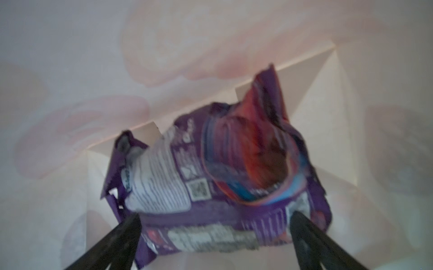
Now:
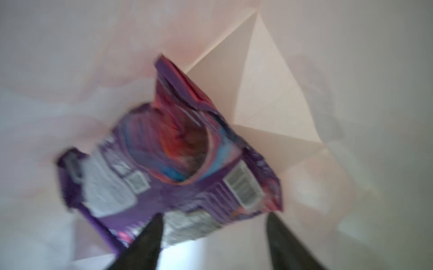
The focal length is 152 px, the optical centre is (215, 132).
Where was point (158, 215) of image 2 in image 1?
on the gripper
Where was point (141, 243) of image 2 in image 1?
on the gripper
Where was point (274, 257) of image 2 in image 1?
on the gripper
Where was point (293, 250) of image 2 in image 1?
on the gripper
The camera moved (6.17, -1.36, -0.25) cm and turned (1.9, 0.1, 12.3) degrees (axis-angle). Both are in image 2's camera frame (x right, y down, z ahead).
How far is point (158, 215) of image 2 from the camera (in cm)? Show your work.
Match in image 1: it moves with the camera, so can't triangulate
Depth ≈ 8.8 cm
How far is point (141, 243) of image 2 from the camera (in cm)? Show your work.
Match in image 1: it moves with the camera, so can't triangulate
Depth ≈ 6.8 cm
